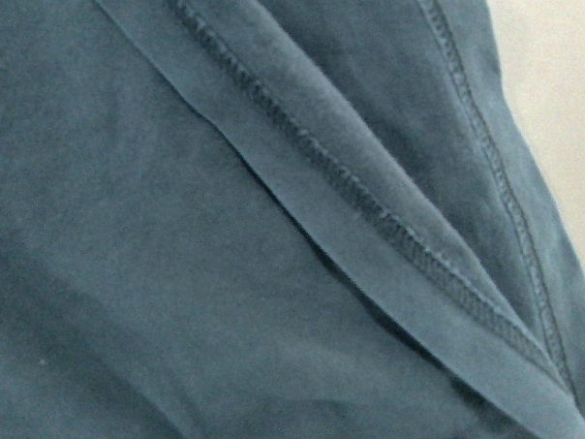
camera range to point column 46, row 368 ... 13.8cm
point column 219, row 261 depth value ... 14.0cm
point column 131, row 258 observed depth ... 13.8cm
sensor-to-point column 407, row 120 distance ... 13.2cm
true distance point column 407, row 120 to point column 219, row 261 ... 7.1cm
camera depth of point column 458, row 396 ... 13.0cm
